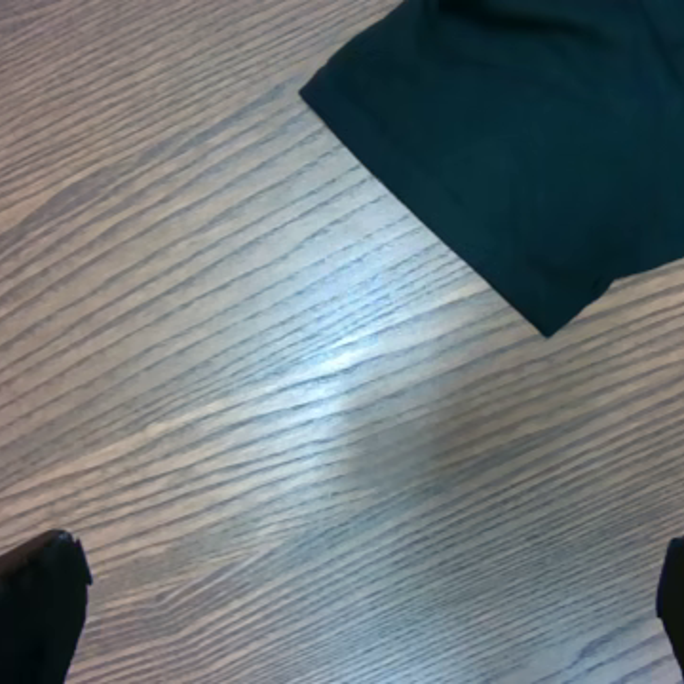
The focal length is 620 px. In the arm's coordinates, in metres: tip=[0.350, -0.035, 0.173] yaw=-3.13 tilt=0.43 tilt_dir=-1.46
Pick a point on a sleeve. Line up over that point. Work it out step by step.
Sleeve: at (502, 105)
Where the gripper would land: (393, 416)
Offset right in the picture ~ 0.047 m
Offset up in the picture ~ 0.138 m
Picture right, in the arm's axes = (cos(yaw), sin(yaw)) = (cos(-3.13), sin(-3.13)) = (-1.000, -0.012)
Picture up, in the arm's axes = (-sin(yaw), cos(yaw)) = (0.012, -1.000)
Move = offset right * picture right + offset up * picture up = 0.047 * (-1.000, -0.012) + 0.138 * (0.012, -1.000) = (-0.045, -0.139) m
Goal = tip + move = (0.350, -0.035) + (-0.045, -0.139) = (0.305, -0.174) m
Distance to move = sqrt((-0.045)**2 + (-0.139)**2) = 0.146 m
Lined up before moving (within 0.02 m)? 0.146 >= 0.02, so no
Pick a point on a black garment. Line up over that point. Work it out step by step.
Black garment: at (608, 135)
Where the gripper would land: (393, 416)
Offset right in the picture ~ 0.093 m
Offset up in the picture ~ 0.124 m
Picture right, in the arm's axes = (cos(yaw), sin(yaw)) = (cos(-3.13), sin(-3.13)) = (-1.000, -0.012)
Picture up, in the arm's axes = (-sin(yaw), cos(yaw)) = (0.012, -1.000)
Move = offset right * picture right + offset up * picture up = 0.093 * (-1.000, -0.012) + 0.124 * (0.012, -1.000) = (-0.092, -0.125) m
Goal = tip + move = (0.350, -0.035) + (-0.092, -0.125) = (0.258, -0.160) m
Distance to move = sqrt((-0.092)**2 + (-0.125)**2) = 0.155 m
Lined up before moving (within 0.02 m)? 0.155 >= 0.02, so no
